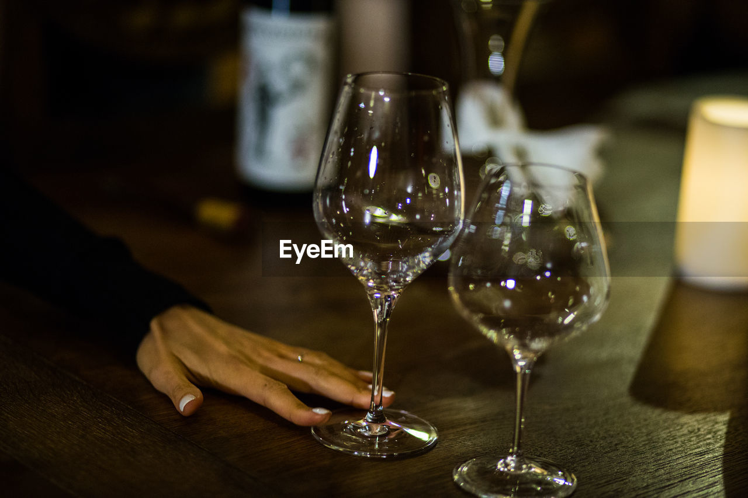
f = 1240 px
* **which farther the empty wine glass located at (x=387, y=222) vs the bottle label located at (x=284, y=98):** the bottle label
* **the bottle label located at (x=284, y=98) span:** 14.7 cm
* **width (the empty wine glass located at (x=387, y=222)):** 7.8 cm
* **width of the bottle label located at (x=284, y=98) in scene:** 7.5 cm
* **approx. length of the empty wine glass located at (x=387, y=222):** 20.7 cm
